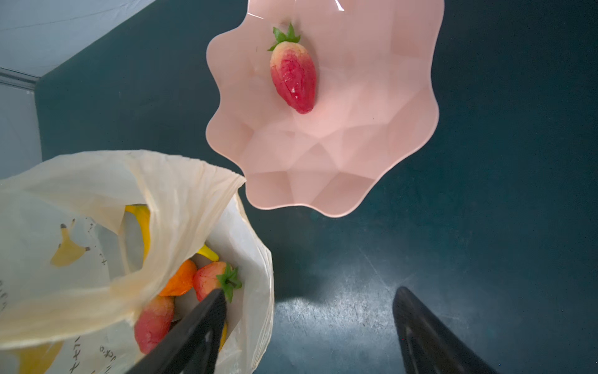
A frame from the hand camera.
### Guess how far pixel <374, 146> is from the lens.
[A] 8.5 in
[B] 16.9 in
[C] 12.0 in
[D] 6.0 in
[A]

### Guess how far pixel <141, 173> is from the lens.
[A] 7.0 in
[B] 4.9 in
[B]

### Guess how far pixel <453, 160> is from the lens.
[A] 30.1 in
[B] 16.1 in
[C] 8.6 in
[C]

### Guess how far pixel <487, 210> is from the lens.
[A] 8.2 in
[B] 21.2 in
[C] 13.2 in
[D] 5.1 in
[A]

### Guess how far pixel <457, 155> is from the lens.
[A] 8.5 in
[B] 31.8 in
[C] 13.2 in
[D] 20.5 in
[A]

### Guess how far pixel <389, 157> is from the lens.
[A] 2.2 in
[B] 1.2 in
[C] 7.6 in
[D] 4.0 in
[C]

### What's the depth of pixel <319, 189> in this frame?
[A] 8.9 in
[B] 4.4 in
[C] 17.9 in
[A]

